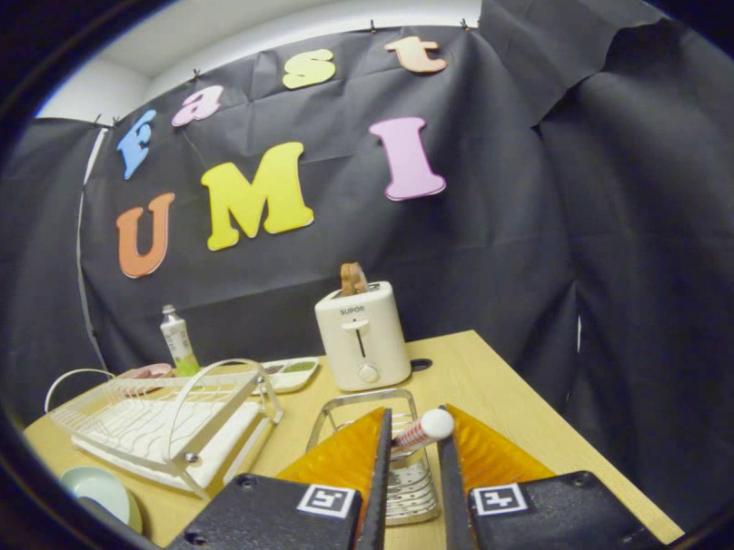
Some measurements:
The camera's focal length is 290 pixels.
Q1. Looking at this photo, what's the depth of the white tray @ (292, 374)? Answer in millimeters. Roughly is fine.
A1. It's about 522 mm away.

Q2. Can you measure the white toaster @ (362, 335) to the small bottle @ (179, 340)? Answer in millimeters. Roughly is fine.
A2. Close to 441 mm.

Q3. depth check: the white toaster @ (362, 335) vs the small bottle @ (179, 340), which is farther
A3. The small bottle is further.

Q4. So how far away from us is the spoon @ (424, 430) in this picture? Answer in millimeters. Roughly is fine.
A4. It's roughly 96 mm from the lens.

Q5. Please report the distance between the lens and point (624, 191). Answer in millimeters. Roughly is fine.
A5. Roughly 416 mm from the viewpoint.

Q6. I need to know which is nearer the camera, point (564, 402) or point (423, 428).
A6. That's point (423, 428).

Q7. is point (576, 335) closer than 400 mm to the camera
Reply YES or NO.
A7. NO.

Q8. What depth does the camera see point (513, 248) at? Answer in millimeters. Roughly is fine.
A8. Approximately 712 mm.

